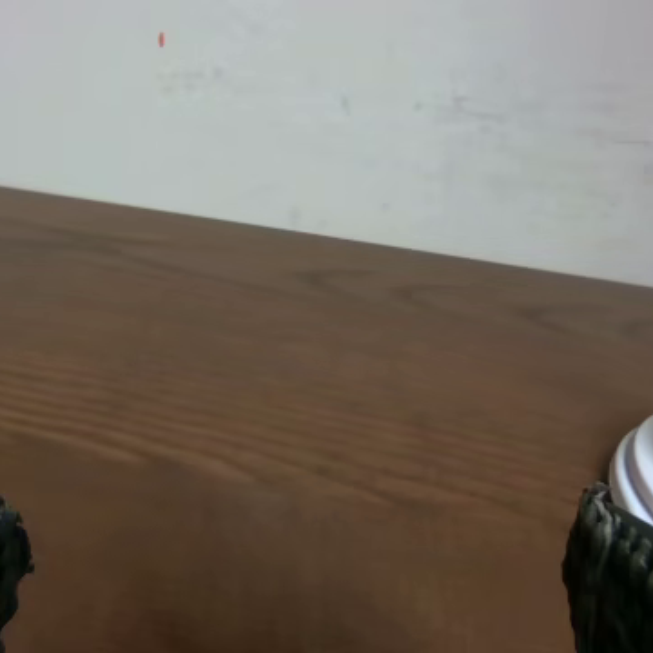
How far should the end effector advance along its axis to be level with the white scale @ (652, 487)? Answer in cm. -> Still 17 cm.
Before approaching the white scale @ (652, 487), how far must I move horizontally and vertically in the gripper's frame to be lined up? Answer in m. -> It's 0.18 m right and 0.13 m down in the gripper's frame.
